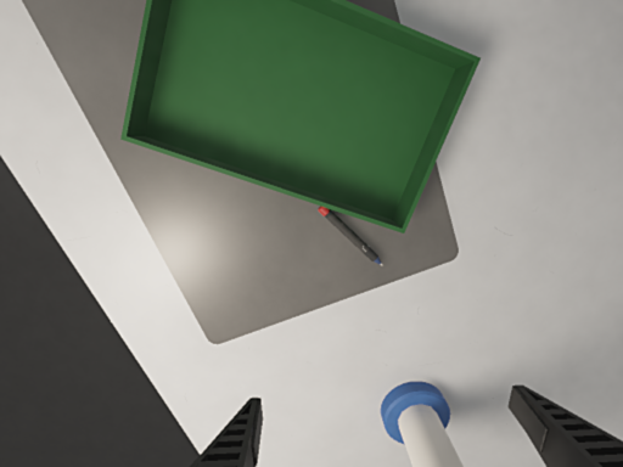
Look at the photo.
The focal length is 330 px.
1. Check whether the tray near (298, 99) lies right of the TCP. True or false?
False.
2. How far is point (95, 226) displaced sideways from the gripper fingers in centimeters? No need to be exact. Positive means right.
-26
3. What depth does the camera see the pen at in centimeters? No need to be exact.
37
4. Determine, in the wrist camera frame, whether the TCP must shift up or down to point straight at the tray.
up
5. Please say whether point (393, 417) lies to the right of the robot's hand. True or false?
True.
